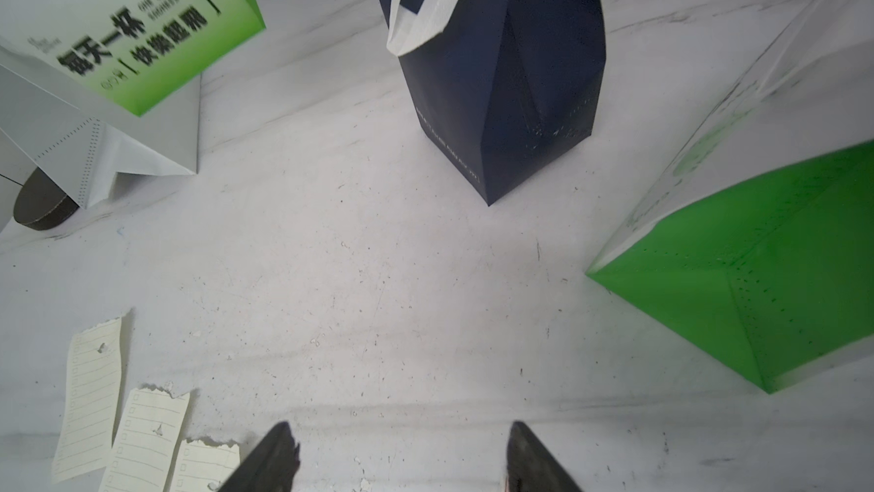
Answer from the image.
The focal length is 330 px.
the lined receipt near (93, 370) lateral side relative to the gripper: left
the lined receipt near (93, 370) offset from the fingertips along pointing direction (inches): 7.0
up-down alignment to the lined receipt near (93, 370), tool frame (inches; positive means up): -6.1
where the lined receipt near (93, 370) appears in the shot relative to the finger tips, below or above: above
